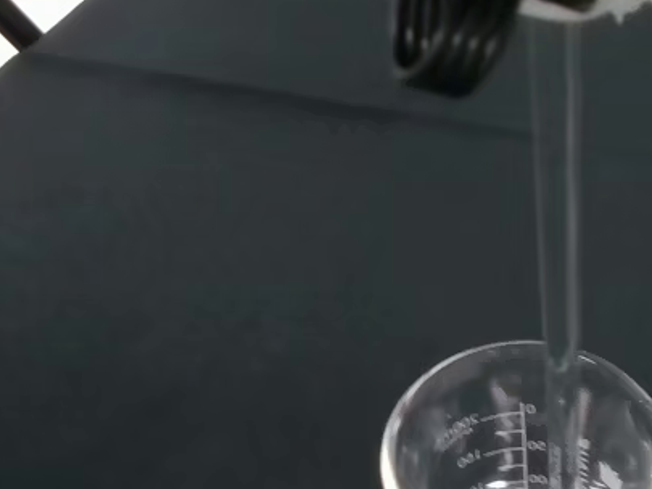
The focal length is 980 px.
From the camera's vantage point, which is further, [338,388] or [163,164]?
[163,164]

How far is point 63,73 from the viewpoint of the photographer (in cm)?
57.1

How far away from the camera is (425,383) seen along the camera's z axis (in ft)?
0.788

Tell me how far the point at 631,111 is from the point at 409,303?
157 millimetres

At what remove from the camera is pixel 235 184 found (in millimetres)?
473

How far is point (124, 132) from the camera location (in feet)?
1.703

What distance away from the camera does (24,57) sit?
0.592 metres

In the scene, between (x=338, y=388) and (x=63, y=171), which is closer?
(x=338, y=388)

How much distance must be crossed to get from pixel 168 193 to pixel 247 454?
162 mm

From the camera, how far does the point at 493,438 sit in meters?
0.269

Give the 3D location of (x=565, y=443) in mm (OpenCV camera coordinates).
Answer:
(66, 55, 266)

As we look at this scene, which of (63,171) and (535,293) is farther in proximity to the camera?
(63,171)

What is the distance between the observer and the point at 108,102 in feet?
1.781

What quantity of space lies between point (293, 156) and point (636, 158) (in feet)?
0.531

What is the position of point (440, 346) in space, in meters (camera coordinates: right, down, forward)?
(0.044, 0.040, 0.378)

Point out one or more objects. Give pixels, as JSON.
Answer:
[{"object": "thin glass rod", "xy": [556, 245]}]

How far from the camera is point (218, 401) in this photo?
378 millimetres

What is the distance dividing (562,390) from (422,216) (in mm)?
190
